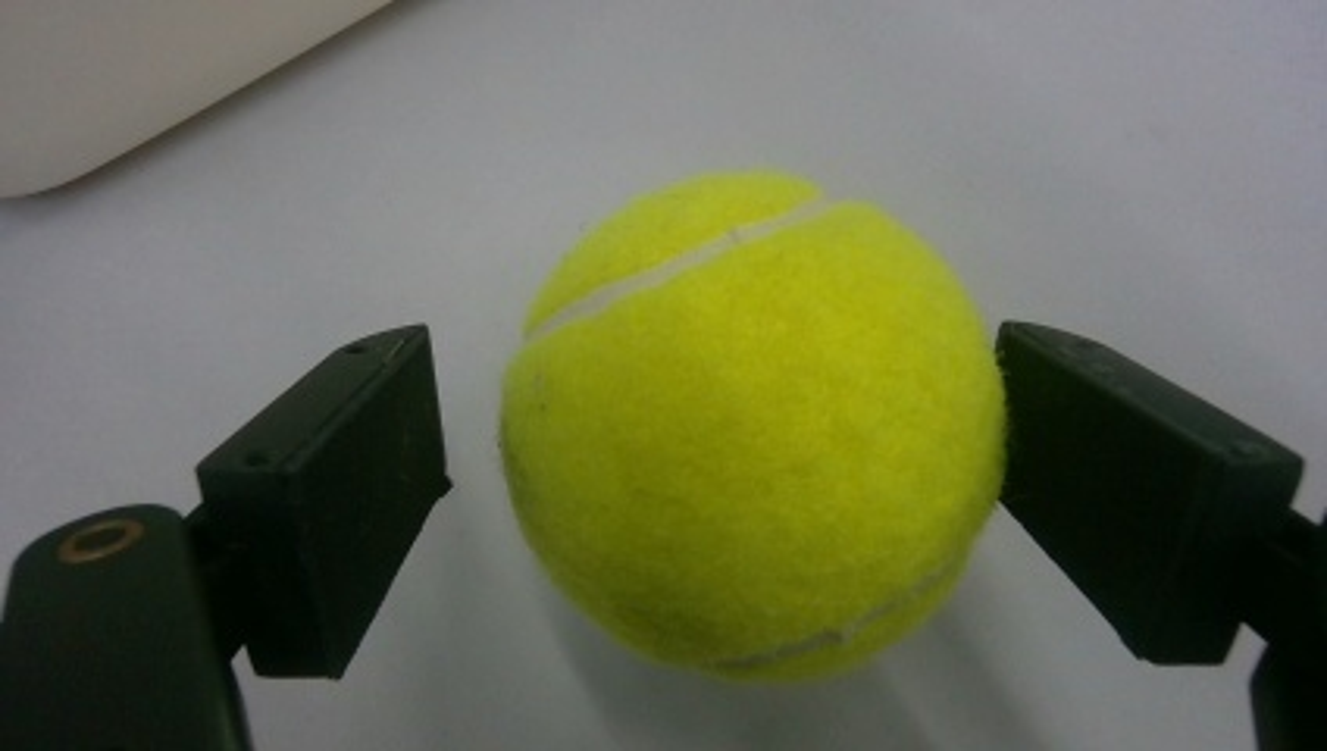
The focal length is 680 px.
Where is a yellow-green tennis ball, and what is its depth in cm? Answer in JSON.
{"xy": [752, 395], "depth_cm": 7.0}
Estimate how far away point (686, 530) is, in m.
0.071
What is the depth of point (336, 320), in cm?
14.1
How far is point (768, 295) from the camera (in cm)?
7.4
